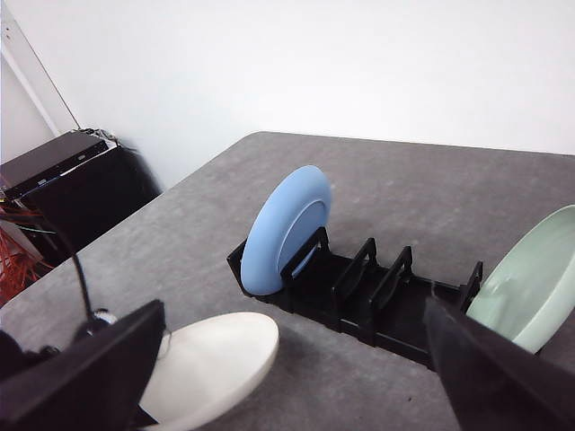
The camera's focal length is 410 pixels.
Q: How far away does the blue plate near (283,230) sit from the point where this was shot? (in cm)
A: Estimated at 50.2 centimeters.
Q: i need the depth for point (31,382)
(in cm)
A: Around 7.7 centimeters.
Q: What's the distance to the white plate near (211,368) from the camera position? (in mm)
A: Roughly 426 millimeters from the viewpoint.
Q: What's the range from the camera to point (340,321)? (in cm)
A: It's roughly 52.3 centimeters from the lens.
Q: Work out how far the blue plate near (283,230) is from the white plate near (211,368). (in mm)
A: I'd say 176 millimeters.
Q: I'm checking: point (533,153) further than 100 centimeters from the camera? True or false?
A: false
